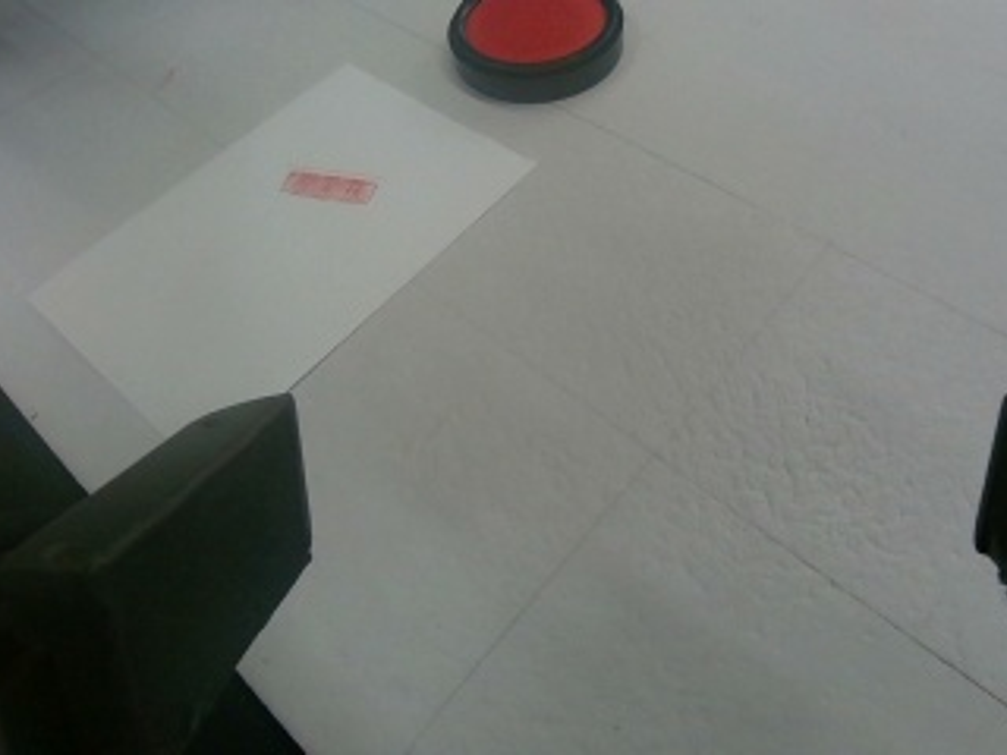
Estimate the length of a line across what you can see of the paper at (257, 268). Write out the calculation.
Actual size ≈ 14.6 cm
Edges: (107, 378), (458, 123)
Size in pixels = √((458 - 107)² + (378 - 123)²) = 434 px
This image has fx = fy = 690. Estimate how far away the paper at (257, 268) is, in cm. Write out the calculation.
Distance from the camera = focal length × actual size / size in pixels = 690 × 14.6 / 434 = 23.2 cm
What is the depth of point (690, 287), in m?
0.21
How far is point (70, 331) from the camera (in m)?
0.22
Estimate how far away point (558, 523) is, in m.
0.18
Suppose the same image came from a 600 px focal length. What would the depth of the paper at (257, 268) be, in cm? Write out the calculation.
Distance from the camera = focal length × actual size / size in pixels = 600 × 14.6 / 434 = 20.2 cm
